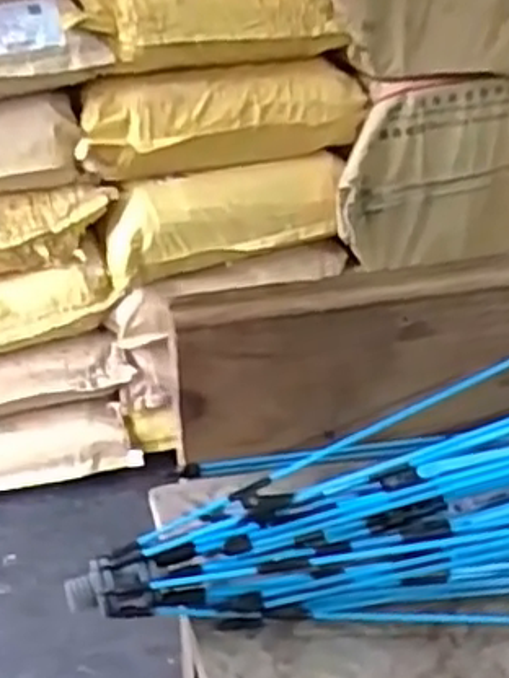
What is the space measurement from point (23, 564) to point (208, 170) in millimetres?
664

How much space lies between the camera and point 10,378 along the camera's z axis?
141.0cm

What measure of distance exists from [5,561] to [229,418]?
105.0cm

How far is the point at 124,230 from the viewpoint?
1.35 meters

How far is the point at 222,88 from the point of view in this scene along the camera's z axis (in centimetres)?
131.6

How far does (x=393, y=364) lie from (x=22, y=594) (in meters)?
1.03

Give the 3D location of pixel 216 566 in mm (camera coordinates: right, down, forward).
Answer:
(-16, 93, 368)

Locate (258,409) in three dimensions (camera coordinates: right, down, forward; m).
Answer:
(0.002, 0.035, 0.451)

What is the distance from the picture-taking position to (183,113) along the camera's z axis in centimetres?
130.1

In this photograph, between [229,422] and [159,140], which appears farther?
[159,140]

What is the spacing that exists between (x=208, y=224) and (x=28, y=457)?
1.564 feet

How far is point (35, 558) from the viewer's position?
1389mm

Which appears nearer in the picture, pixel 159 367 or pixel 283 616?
pixel 283 616

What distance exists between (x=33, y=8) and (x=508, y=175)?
29.99 inches

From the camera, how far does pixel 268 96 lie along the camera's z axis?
132.6 centimetres

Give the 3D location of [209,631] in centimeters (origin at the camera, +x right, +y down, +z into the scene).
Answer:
(-1.9, 12.2, 37.5)

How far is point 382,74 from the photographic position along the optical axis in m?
1.34

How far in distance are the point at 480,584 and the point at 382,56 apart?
105.6 cm

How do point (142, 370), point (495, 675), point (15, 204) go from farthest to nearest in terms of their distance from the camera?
point (142, 370), point (15, 204), point (495, 675)

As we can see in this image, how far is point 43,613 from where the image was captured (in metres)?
1.28

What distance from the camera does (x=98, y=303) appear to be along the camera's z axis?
4.579 feet

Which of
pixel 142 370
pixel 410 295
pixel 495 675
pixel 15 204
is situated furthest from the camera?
pixel 142 370

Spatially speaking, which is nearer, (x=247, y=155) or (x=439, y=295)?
(x=439, y=295)
